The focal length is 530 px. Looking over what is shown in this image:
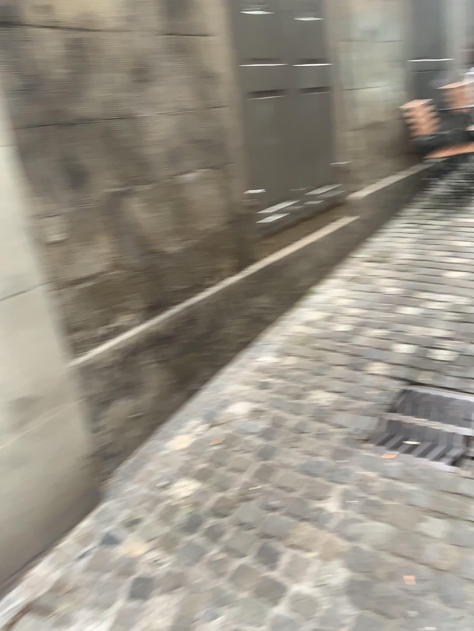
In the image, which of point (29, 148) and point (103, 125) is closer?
point (29, 148)

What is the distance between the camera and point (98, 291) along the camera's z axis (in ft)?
7.05

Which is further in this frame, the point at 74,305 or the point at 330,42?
the point at 330,42

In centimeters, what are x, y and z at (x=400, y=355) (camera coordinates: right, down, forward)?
(84, 24, 270)

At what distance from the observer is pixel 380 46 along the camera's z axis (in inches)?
172

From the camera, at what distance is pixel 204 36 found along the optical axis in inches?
100

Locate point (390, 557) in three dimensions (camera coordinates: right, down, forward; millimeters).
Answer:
(481, 776, 1637)

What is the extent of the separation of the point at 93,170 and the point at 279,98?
1511 millimetres

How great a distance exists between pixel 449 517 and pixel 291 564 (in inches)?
21.2

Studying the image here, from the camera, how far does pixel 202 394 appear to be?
8.77ft

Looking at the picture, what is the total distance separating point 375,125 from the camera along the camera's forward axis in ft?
14.4

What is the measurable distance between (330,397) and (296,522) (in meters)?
0.76

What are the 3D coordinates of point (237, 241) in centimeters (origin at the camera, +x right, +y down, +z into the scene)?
(1, -37, 292)

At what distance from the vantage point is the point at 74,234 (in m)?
2.02

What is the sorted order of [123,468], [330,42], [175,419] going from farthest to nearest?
[330,42]
[175,419]
[123,468]

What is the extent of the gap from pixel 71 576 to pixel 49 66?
1794 millimetres

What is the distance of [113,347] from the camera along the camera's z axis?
223 cm

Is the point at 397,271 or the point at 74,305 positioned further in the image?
the point at 397,271

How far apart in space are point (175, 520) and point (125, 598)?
0.34m

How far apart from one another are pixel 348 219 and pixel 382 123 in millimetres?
1090

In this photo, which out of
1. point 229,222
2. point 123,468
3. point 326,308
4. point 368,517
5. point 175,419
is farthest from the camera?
point 326,308

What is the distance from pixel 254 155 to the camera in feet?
9.78

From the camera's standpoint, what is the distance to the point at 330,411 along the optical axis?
2.38 metres
